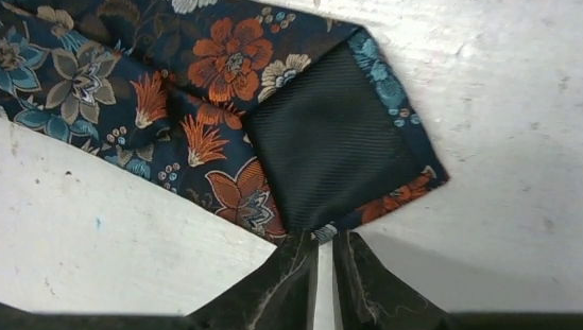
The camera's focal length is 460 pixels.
(1) Kindly provide the distance between the spot at pixel x=220, y=71 and the spot at pixel x=538, y=74.
A: 5 cm B: 11 cm C: 21 cm
Solution: B
(2) How far back from the lens is the spot at pixel x=4, y=239?
A: 5 cm B: 11 cm C: 3 cm D: 22 cm
Solution: D
(3) How far into the scene is the spot at pixel x=220, y=71, counting from the camera?
A: 17 cm B: 24 cm
Solution: A
(4) How far off is the spot at pixel x=149, y=6 from whoever took this picture?
A: 32 cm B: 18 cm C: 109 cm D: 59 cm
Solution: B
(5) Estimate, in the real 3D scene, the distance from the spot at pixel x=4, y=239 to the spot at pixel x=217, y=40.
A: 27 cm B: 54 cm C: 106 cm D: 14 cm
Solution: D
(6) Report the depth value at the spot at pixel x=57, y=170.
A: 20 cm B: 14 cm
Solution: A
(7) Which lies at a shorter distance from the camera: the spot at pixel x=217, y=40 or the spot at pixel x=538, y=74?
A: the spot at pixel x=538, y=74 B: the spot at pixel x=217, y=40
Solution: A
(8) What's the z-distance of the spot at pixel x=513, y=71 from the camera?
A: 8 cm B: 14 cm
Solution: B
